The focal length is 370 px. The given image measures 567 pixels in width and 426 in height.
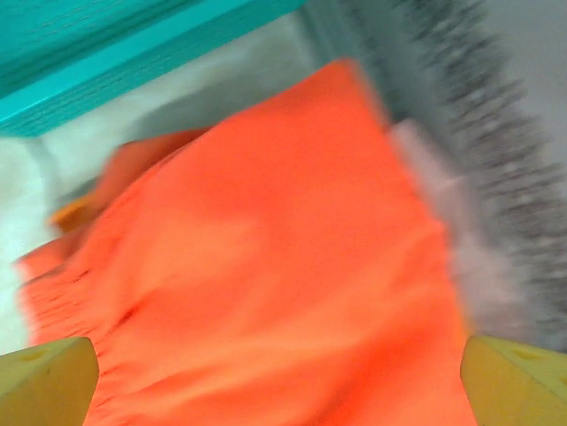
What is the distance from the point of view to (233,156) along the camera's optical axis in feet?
0.707

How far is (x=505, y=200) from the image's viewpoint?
0.945ft

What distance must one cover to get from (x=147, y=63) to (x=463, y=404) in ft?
1.031

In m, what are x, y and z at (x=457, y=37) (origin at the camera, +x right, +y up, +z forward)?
(0.126, 0.127, 0.269)

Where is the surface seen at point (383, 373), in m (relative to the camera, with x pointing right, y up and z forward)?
(0.060, -0.097, 0.224)

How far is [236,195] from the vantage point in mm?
209

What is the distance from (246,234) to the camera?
0.665ft

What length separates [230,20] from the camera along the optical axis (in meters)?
0.275

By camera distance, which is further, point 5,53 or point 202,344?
point 5,53

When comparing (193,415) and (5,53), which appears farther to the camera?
(5,53)

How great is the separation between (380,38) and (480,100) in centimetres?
12.4

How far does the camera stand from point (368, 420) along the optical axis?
0.726ft

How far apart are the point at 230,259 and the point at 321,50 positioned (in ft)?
0.759

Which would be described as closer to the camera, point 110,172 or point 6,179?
point 110,172

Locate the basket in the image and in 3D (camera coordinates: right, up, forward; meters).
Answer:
[118,31], at (-0.145, 0.159, 0.322)

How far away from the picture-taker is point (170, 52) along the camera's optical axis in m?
0.278

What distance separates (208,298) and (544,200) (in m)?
0.231

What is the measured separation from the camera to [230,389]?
21.3 cm

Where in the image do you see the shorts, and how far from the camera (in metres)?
(278, 258), 0.209 metres
